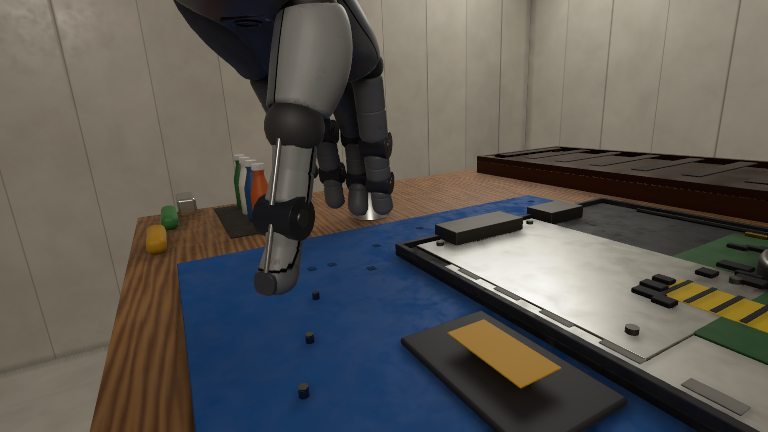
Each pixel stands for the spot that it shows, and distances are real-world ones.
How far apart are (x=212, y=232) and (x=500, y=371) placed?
932 mm

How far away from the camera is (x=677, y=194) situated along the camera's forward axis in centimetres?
114.1

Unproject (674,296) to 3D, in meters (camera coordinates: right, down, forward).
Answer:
(0.418, 0.116, 0.581)

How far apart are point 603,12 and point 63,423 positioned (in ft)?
10.575

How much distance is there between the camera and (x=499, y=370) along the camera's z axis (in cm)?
42.6

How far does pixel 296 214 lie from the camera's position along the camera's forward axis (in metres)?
0.147

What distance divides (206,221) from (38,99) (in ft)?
3.528

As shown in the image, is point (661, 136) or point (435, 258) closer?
point (435, 258)

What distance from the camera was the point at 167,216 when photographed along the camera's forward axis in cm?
115.5

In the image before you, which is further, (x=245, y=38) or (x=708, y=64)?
(x=708, y=64)

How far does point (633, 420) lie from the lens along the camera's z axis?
0.390 metres

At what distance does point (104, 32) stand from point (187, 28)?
326mm

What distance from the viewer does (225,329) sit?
0.592 m

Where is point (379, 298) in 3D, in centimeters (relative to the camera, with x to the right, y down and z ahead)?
(-0.7, 13.6, 66.4)

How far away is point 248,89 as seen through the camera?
6.629ft

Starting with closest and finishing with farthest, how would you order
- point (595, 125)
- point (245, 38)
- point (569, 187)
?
point (245, 38) → point (569, 187) → point (595, 125)

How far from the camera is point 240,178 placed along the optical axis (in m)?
1.259

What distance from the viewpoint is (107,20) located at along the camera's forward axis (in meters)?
1.703

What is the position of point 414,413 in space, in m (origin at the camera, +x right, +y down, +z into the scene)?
(0.031, 0.202, 0.413)

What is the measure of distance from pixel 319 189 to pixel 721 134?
2034 mm

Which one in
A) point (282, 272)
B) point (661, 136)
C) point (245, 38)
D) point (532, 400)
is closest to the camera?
point (282, 272)

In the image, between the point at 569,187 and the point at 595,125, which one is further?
the point at 595,125

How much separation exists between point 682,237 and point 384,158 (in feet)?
2.863
